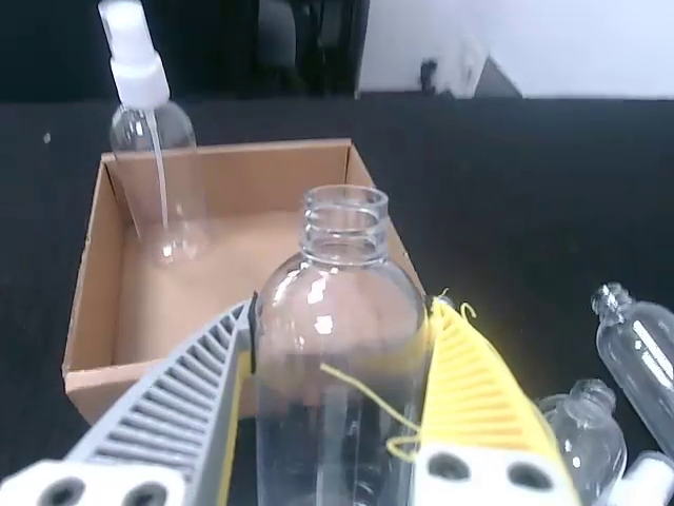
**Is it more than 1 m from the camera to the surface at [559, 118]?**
no

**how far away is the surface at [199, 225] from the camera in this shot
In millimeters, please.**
Close to 318 mm.

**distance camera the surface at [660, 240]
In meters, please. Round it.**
0.37 m.

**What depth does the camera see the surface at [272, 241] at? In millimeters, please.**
Roughly 344 mm.

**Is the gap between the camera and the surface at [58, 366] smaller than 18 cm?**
no

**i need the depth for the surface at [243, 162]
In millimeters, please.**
The camera is 339 mm from the surface at [243, 162].

